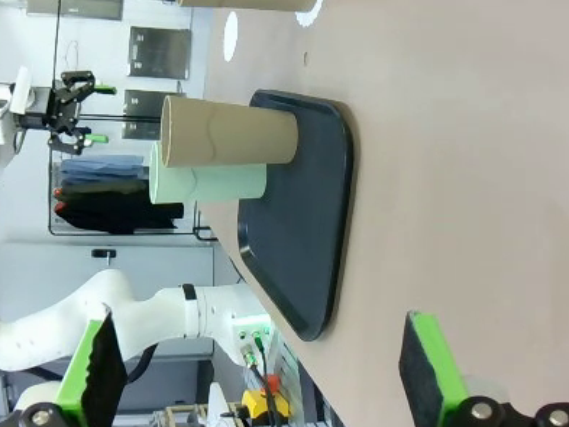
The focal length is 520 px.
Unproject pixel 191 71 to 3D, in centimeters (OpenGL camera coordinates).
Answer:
(-77.3, 119.0, -425.2)

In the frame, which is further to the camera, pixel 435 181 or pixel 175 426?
pixel 175 426

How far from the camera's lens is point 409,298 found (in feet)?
1.347

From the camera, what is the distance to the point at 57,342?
0.980m

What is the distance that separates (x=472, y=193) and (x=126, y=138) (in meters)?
4.154

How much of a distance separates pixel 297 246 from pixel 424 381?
0.499 metres

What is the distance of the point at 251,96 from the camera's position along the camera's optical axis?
0.754m

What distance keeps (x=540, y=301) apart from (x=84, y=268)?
178.63 inches

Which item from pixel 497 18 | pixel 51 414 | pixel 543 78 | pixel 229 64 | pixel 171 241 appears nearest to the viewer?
pixel 51 414

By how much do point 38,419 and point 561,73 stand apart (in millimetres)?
295

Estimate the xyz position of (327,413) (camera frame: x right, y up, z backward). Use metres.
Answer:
(0.078, -0.346, -0.864)

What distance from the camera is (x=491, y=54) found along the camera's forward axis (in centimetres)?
31.9

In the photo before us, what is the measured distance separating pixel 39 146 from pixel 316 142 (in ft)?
13.046

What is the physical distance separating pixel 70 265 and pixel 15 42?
1.965 metres

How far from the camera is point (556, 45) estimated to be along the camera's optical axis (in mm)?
265

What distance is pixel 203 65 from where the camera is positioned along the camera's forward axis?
4.271m

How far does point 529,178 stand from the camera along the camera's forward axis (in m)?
0.293

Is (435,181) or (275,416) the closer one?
(435,181)

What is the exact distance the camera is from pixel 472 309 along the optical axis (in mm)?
340

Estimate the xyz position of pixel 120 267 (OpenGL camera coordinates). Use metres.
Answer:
(-1.440, -0.485, -4.478)

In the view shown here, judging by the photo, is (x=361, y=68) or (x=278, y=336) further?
(x=278, y=336)

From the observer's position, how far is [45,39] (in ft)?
12.178

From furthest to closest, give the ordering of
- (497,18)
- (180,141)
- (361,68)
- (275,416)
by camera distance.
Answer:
(275,416) → (180,141) → (361,68) → (497,18)
